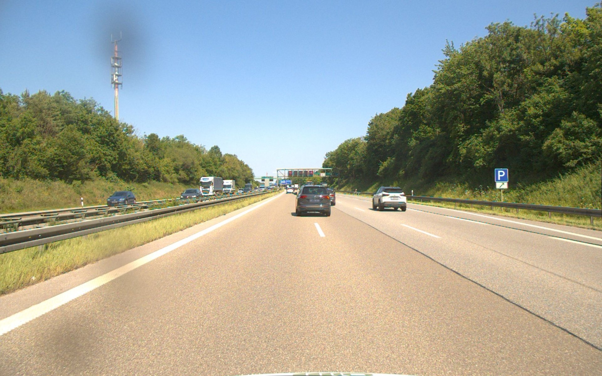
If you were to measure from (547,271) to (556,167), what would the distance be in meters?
32.2

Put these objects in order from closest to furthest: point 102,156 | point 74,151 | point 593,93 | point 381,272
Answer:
point 381,272, point 593,93, point 74,151, point 102,156

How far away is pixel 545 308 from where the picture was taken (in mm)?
6568

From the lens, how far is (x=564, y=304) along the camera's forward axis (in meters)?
6.83

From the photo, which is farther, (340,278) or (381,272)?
(381,272)

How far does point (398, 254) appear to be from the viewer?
11552 mm

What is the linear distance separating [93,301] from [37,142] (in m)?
65.1

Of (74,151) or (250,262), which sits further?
(74,151)

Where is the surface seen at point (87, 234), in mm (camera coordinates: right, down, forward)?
(-4752, 1025, 11015)

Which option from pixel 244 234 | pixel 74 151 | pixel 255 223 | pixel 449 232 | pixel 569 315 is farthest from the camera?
pixel 74 151

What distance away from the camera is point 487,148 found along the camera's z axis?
48289 mm

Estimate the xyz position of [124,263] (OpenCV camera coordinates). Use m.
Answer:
(-3.51, 1.46, 9.83)

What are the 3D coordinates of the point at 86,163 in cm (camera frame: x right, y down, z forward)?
(-3282, -313, 7583)

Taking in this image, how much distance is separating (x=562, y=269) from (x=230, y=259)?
6529mm

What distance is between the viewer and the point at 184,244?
13.2 metres

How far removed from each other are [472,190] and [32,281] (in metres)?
47.2

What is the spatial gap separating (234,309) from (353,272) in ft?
10.9

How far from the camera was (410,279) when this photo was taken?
8497 mm

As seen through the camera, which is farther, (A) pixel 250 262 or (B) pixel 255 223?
(B) pixel 255 223

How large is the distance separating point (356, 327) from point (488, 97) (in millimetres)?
55850

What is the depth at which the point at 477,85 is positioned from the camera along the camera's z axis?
5954cm

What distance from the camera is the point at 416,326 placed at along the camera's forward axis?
561 cm

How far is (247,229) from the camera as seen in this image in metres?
18.2
